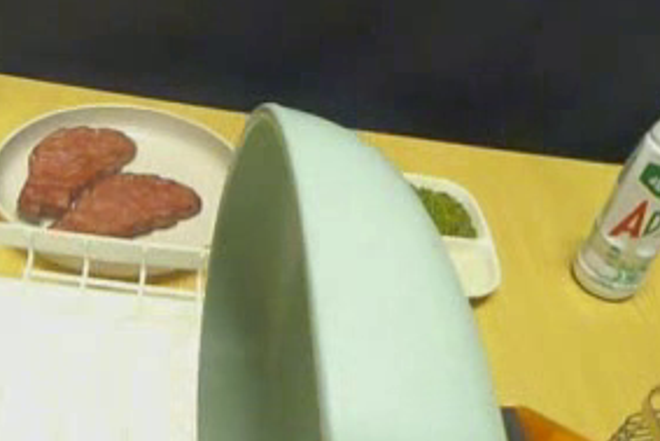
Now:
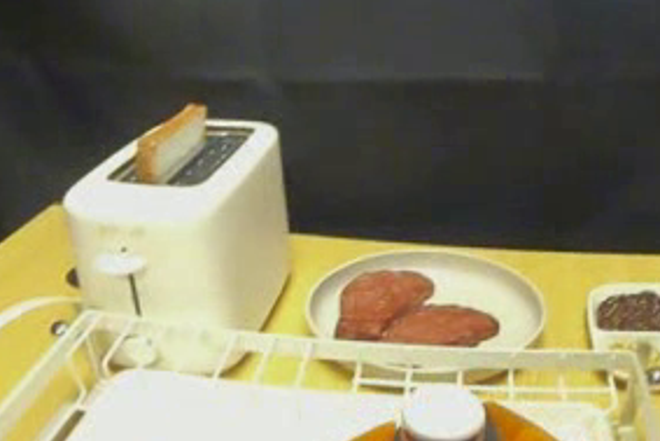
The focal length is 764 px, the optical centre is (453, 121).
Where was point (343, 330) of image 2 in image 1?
[27, 199]
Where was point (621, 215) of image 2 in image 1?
[348, 83]
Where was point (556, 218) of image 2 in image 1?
[277, 78]
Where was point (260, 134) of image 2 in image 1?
out of view
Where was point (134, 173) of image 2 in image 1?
out of view
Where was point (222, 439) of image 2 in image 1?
out of view
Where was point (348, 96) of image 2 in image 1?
out of view
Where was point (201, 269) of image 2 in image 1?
out of view
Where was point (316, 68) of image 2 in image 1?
out of view
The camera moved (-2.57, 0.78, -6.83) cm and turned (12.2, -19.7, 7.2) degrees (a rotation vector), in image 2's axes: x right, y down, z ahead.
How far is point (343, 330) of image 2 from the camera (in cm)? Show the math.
In image 1: (27, 199)
Lens distortion: too large to triangulate
Depth by eye ≈ 57.9 cm
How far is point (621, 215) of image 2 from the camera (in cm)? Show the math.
In image 1: (348, 83)
Lens distortion: too large to triangulate
Depth by eye ≈ 89.0 cm
